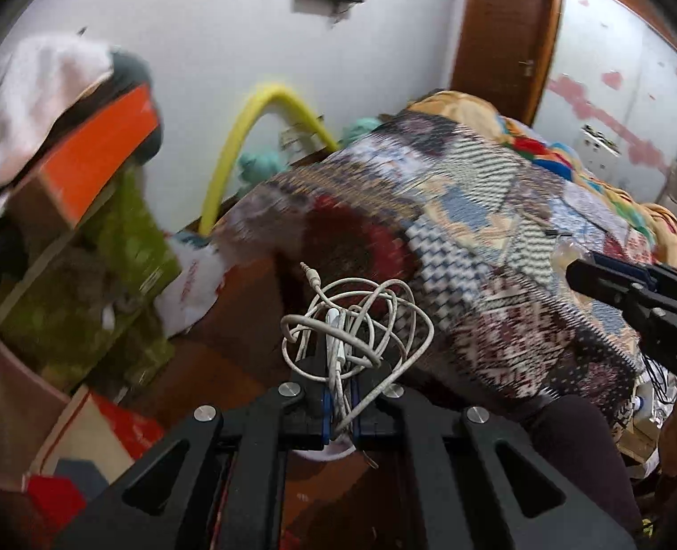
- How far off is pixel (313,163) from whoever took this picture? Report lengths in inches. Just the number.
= 53.9
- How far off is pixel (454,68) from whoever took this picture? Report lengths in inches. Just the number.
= 82.8
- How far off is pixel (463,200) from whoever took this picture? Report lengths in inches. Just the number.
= 20.6
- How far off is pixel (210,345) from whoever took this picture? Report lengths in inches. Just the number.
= 30.4
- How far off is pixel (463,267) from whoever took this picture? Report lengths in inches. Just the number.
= 15.8
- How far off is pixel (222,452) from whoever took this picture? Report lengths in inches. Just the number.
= 2.4
